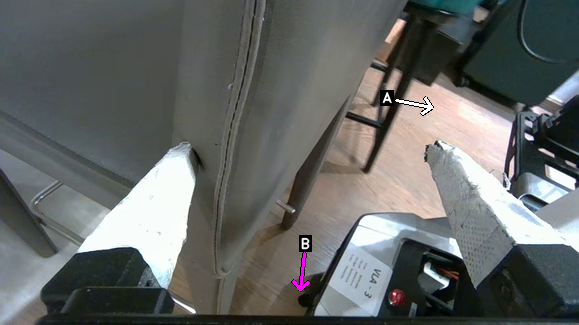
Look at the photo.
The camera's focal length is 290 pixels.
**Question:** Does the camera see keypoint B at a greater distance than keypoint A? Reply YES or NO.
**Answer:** NO

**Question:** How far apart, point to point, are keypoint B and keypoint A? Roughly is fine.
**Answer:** 0.99 m

